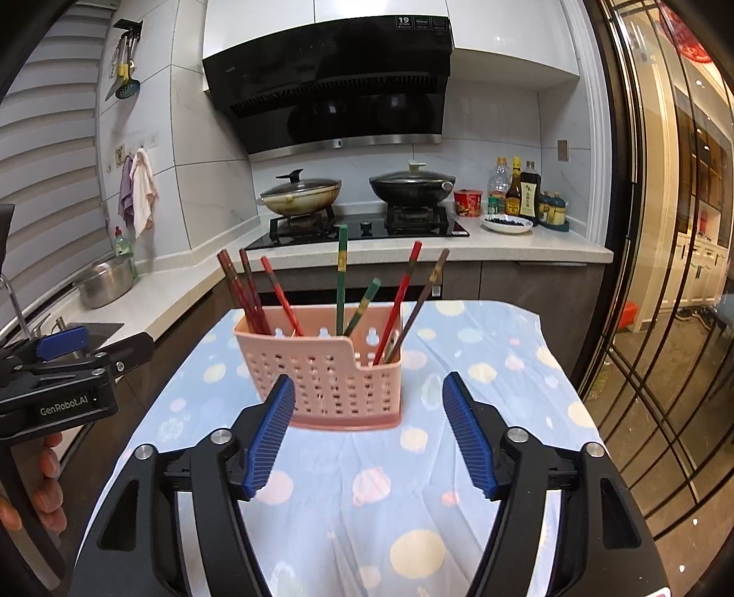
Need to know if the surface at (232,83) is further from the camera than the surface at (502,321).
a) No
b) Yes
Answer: b) Yes
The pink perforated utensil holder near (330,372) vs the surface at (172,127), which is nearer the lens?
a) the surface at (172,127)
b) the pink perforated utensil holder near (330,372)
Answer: b) the pink perforated utensil holder near (330,372)
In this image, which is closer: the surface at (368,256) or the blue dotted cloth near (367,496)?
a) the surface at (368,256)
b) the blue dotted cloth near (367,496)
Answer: b) the blue dotted cloth near (367,496)
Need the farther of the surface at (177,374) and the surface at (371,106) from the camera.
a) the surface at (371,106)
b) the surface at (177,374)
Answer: a) the surface at (371,106)
